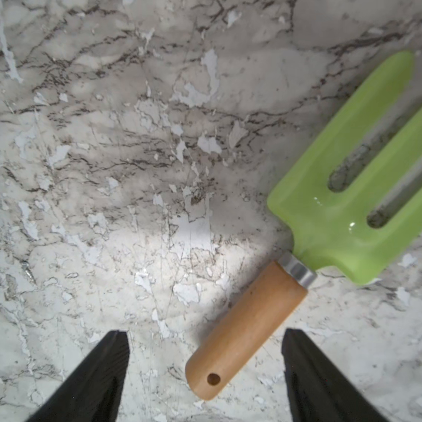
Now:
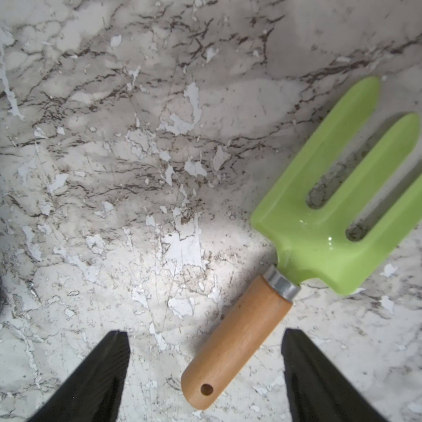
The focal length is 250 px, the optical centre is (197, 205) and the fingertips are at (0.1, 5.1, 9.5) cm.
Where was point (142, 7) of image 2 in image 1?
out of view
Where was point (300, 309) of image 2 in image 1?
[312, 299]
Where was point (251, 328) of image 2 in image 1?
[263, 315]
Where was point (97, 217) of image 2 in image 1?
[100, 194]
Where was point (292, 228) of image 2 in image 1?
[311, 212]
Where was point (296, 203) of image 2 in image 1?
[316, 186]
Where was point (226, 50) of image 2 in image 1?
[250, 15]
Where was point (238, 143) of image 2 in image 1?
[256, 118]
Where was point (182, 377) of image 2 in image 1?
[186, 366]
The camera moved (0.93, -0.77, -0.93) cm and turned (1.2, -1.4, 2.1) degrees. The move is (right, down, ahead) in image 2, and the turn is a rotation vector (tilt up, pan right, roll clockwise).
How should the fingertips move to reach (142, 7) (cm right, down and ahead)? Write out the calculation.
In image 1: out of view, so can't triangulate
Estimated depth ≈ 12.4 cm
Right of the camera ≈ -2.8 cm
Down from the camera ≈ -9.2 cm
Offset = (right, down, depth) - fingertips = (-2.8, -9.2, 12.4) - (0.1, 5.1, 9.5) = (-2.9, -14.3, 2.9) cm
Would closing now pinch that exact spot? no
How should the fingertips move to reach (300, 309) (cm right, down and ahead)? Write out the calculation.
In image 1: (312, 299)
Lens distortion: small
Without the rotation = (312, 299) rotated by (-1.2, 1.4, -2.1) degrees = (324, 302)
Shift in x = 324 - 300 = 24 px
Pixels from centre = 324 - 197 = 127 px
Depth = (focal length × move right - pixels from centre × move ahead) / shift = (250 × 0.93 - 127 × (-0.93)) / 24 = (232.5 - (-118.11)) / 24 = 350.61 / 24 = 14.6 cm
Right of the camera ≈ 6.0 cm
Down from the camera ≈ 5.7 cm
Offset = (right, down, depth) - fingertips = (6.0, 5.7, 14.6) - (0.1, 5.1, 9.5) = (5.9, 0.6, 5.1) cm
Would closing now pinch that exact spot? no
